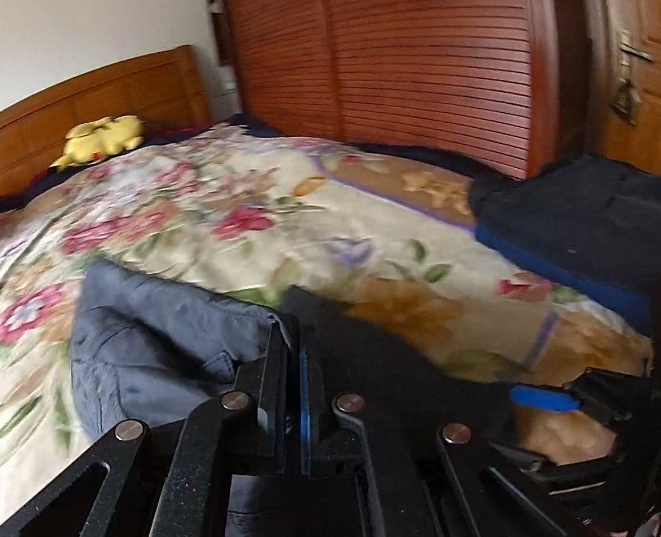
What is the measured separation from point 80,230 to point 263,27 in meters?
1.086

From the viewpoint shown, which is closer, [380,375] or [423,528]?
[423,528]

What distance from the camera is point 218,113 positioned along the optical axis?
1.831 meters

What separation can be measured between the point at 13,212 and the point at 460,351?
163.1 centimetres

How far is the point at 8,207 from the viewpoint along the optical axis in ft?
3.286

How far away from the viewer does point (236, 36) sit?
1346 millimetres

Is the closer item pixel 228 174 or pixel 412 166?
pixel 412 166

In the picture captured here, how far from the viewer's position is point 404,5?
2.279ft

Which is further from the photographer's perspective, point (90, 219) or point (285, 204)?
point (90, 219)

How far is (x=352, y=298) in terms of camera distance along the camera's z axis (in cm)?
47.0

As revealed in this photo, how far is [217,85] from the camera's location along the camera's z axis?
5.754 feet

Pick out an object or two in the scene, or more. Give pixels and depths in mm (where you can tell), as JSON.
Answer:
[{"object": "large dark garment", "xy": [171, 339]}, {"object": "flowered bedspread", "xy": [204, 222], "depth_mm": 714}]

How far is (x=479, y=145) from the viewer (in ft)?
2.495

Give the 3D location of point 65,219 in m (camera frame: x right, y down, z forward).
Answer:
(-0.882, -0.158, 0.893)

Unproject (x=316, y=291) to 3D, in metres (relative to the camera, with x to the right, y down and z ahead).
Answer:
(-0.020, 0.032, 0.490)

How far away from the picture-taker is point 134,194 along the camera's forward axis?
0.981 meters

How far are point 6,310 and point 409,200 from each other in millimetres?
895

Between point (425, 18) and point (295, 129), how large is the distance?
2.581 feet
